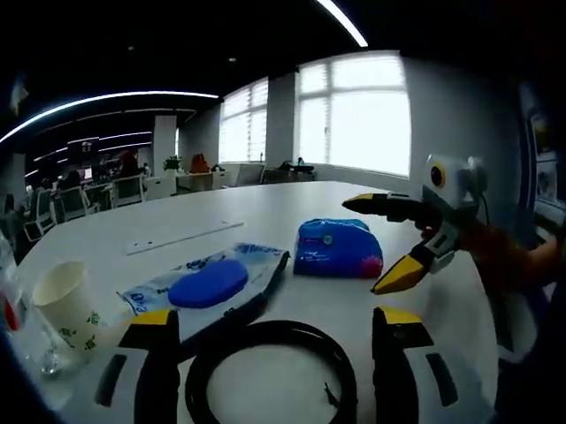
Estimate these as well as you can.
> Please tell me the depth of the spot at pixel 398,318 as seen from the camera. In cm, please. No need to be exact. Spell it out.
eight centimetres
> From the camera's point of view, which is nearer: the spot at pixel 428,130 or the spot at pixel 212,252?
the spot at pixel 212,252
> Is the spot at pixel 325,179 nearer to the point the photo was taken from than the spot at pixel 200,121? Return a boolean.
true
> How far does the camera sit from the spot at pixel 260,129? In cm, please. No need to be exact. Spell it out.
three hundred twenty-seven centimetres
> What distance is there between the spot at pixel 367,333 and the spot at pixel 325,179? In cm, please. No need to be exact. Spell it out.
two hundred forty-eight centimetres
